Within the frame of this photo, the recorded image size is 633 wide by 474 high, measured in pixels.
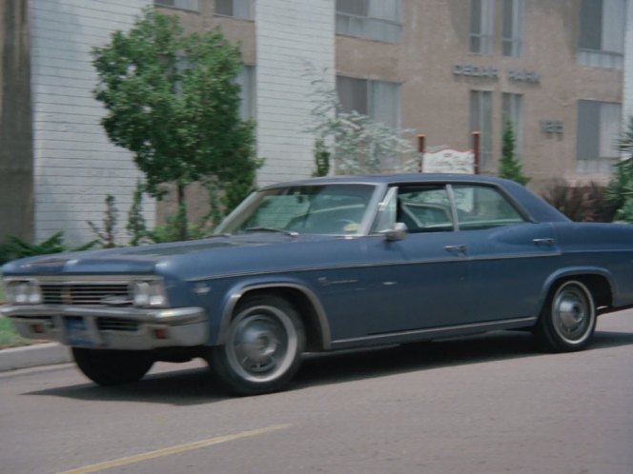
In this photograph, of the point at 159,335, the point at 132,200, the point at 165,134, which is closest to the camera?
the point at 159,335

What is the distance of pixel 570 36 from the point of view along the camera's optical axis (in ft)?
92.3

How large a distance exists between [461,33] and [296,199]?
17.5 metres

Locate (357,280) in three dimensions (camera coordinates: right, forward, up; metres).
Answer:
(0.31, 8.23, -0.32)

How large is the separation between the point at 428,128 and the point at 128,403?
18.0 metres

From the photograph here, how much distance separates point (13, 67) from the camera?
17.8 meters

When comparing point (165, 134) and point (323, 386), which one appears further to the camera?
point (165, 134)

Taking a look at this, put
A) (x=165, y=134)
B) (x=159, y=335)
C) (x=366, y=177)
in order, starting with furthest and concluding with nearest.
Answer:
1. (x=165, y=134)
2. (x=366, y=177)
3. (x=159, y=335)

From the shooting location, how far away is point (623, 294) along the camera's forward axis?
10031 mm

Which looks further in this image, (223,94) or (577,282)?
(223,94)

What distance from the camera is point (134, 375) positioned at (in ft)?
28.9

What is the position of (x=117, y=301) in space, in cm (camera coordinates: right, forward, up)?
(-136, 754, -44)

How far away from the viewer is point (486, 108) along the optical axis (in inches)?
1039

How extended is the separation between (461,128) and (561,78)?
3866 mm

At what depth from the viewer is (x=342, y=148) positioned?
21188mm

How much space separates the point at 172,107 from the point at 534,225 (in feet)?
25.1

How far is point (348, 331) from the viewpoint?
8188mm

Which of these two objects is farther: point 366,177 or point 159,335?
point 366,177

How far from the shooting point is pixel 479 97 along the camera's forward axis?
86.1ft

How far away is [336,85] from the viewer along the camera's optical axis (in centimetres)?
2309

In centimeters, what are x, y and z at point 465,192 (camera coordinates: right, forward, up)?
(127, 941, 38)

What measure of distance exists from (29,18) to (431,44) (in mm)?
10257

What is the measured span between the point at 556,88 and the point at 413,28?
17.0 ft
